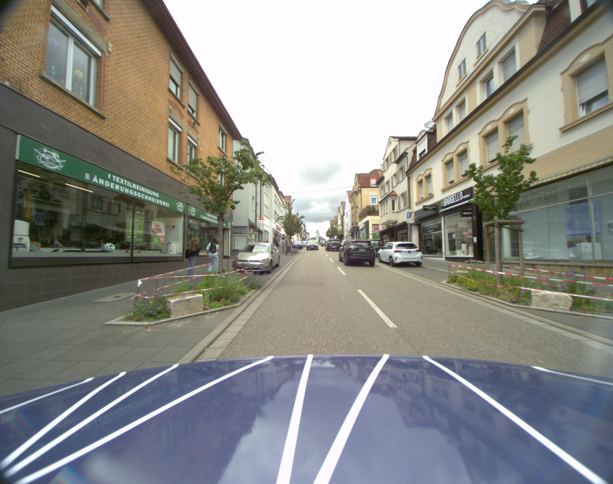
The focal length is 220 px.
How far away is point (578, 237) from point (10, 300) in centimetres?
1669

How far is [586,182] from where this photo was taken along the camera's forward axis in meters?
7.60

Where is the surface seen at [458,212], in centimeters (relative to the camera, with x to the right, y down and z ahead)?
(967, -184, 1394)

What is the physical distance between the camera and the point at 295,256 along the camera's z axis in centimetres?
2306

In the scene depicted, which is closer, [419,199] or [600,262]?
[600,262]

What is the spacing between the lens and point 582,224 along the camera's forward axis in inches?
313

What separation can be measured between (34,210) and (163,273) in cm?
420

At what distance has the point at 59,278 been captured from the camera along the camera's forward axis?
5781 millimetres

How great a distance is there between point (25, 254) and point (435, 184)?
20332mm

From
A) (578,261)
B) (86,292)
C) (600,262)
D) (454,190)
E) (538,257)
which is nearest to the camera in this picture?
(86,292)

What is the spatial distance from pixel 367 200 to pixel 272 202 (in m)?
19.7

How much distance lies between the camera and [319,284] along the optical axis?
851 centimetres

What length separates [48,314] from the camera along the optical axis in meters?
5.06

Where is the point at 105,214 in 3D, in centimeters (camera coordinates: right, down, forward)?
(-732, -102, 835)

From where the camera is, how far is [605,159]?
6.82m

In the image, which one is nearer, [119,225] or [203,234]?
[119,225]

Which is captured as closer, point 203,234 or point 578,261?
point 578,261

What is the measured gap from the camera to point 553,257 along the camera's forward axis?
8986 mm

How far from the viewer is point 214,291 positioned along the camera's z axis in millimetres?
5350

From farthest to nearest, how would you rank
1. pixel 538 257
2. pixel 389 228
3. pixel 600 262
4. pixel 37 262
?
1. pixel 389 228
2. pixel 538 257
3. pixel 600 262
4. pixel 37 262

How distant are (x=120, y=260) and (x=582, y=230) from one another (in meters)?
16.3

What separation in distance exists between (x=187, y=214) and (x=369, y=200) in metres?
38.0

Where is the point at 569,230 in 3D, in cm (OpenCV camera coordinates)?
(1009, -45, 837)
